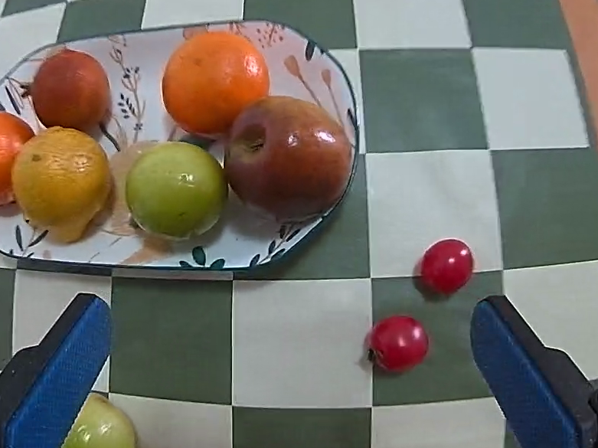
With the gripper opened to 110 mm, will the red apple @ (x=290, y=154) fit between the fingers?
Yes
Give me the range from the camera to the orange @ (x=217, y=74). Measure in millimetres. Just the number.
254
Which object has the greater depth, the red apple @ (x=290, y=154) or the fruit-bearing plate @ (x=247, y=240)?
fruit-bearing plate
